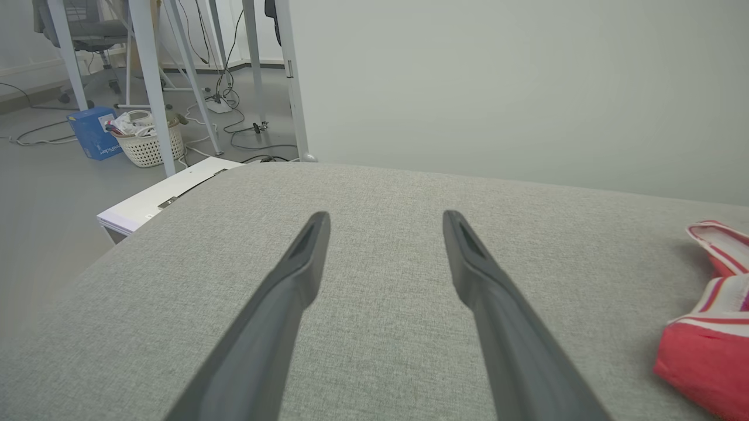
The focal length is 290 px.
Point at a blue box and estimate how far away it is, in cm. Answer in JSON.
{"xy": [93, 131], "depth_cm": 116.0}
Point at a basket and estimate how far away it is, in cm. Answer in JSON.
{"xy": [147, 141], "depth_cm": 109.7}
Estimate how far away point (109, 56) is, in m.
1.95
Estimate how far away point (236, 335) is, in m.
0.06
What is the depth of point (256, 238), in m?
0.27
